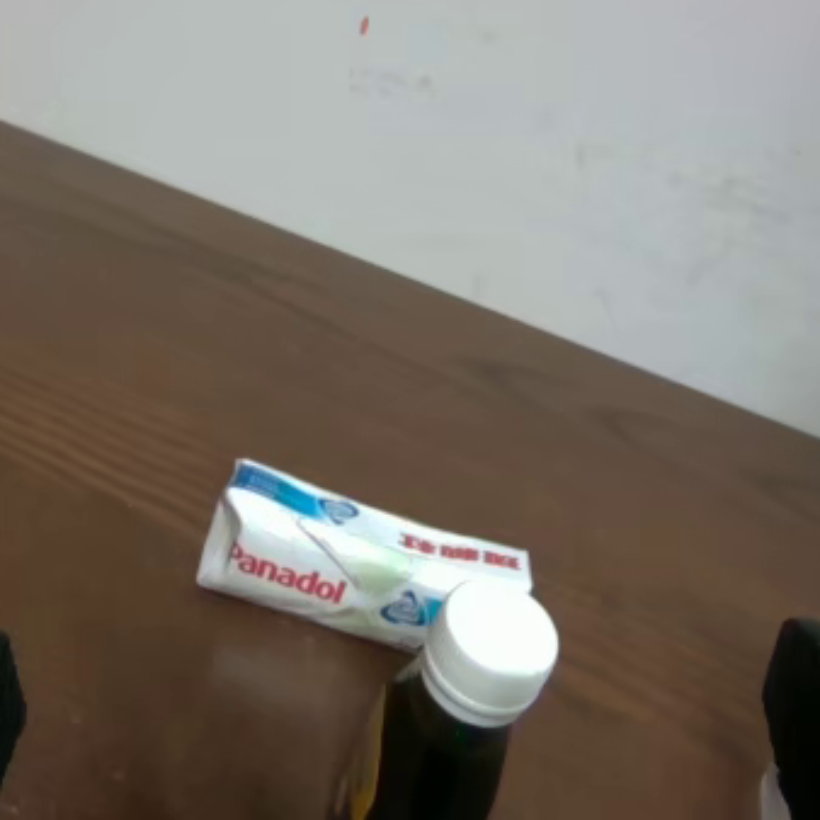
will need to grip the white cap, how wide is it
2.9 cm

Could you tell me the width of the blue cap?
no blue cap in view

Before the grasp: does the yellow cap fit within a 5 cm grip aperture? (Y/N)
not found

